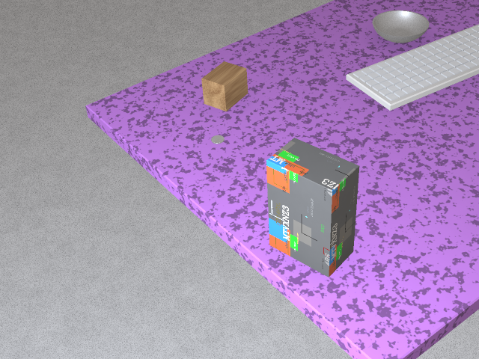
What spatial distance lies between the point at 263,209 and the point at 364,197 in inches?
6.26

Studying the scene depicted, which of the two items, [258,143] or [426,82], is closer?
[258,143]

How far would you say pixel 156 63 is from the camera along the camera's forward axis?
3236 mm

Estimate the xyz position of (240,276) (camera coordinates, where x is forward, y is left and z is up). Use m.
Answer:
(2.189, -0.004, -0.308)

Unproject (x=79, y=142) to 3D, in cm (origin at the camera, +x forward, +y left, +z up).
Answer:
(279.1, 64.7, 15.0)

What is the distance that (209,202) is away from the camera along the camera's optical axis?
1.084m

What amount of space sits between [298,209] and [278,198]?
0.111 ft

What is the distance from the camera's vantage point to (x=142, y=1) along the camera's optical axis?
3.761 meters

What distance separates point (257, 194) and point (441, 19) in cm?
68.6

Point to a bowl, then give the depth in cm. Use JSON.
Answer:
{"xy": [400, 25], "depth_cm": 147.3}

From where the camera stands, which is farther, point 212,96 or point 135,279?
point 135,279

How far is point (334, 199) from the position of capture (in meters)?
0.864

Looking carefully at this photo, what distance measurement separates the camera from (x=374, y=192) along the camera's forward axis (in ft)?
3.543

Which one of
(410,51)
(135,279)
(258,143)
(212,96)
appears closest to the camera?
(258,143)

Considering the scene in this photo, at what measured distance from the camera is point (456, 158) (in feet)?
3.718

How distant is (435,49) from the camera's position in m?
1.369

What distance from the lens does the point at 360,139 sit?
1187 millimetres

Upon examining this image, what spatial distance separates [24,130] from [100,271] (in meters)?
0.930
